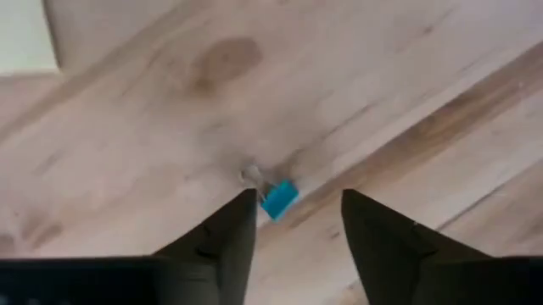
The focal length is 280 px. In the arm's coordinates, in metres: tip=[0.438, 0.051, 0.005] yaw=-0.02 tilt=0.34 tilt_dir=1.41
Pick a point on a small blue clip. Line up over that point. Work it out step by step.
Small blue clip: at (278, 199)
Going straight down, the gripper lands at: (301, 197)
Gap right in the image ≈ -0.010 m
Gap up in the image ≈ 0.001 m
Image right, in the arm's axes = (cos(yaw), sin(yaw)) = (cos(-0.02), sin(-0.02)) = (1.000, -0.020)
Image up, in the arm's axes = (-sin(yaw), cos(yaw)) = (0.020, 1.000)
Move = gap right · image right + gap up · image up = -0.010 · (1.000, -0.020) + 0.001 · (0.020, 1.000) = (-0.010, 0.001) m
Target = tip + move = (0.438, 0.051) + (-0.010, 0.001) = (0.428, 0.052) m
Distance to move = √((-0.010)² + 0.001²) = 0.010 m
Lined up before the move (within 0.02 m)? 0.010 < 0.02, so yes
